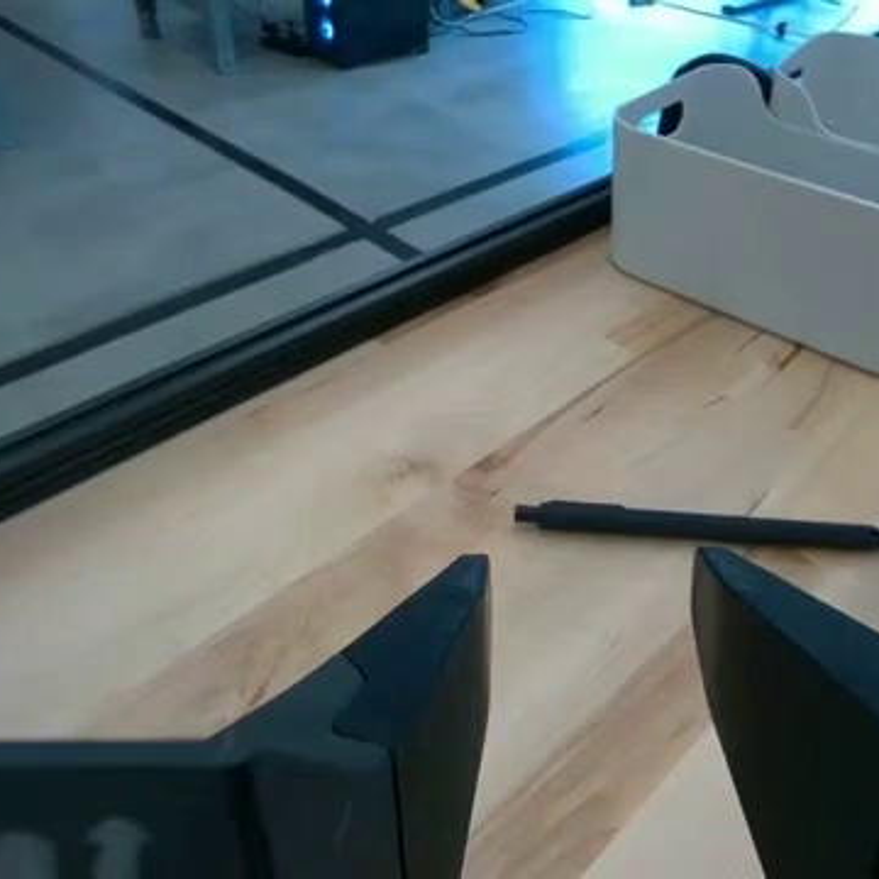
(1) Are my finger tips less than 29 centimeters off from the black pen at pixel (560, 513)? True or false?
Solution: true
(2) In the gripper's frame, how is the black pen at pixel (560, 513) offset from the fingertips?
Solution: right by 0.6 centimeters / down by 6.8 centimeters / forward by 17.0 centimeters
